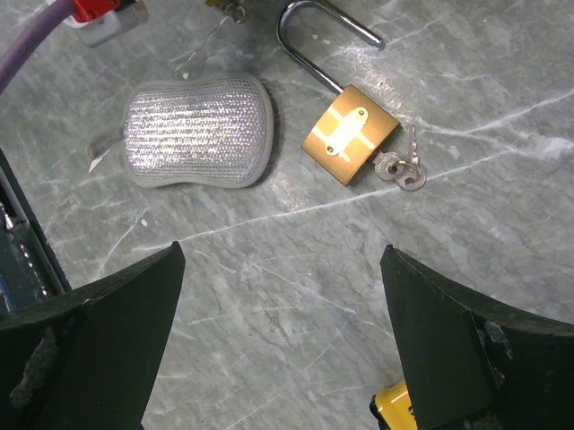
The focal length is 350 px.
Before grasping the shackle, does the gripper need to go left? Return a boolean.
false
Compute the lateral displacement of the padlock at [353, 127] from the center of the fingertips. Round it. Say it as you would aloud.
right: five centimetres
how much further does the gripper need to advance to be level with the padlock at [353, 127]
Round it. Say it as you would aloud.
twelve centimetres
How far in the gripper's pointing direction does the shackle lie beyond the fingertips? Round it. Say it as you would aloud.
seventeen centimetres
